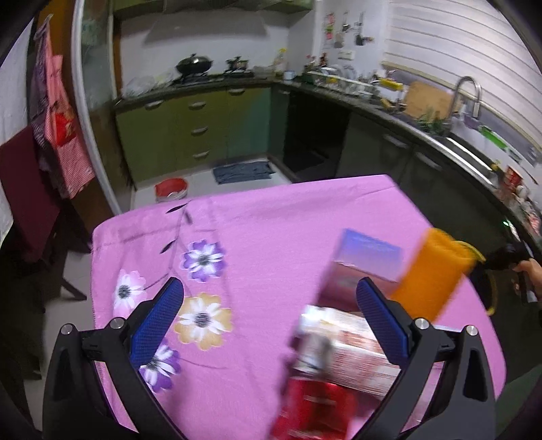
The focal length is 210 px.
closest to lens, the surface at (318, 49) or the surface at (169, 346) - The surface at (169, 346)
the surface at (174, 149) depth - 148 centimetres
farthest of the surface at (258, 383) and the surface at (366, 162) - The surface at (366, 162)
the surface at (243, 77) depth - 148 centimetres
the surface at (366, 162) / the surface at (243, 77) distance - 130 centimetres
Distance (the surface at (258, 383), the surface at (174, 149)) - 169 centimetres
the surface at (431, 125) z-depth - 82 centimetres
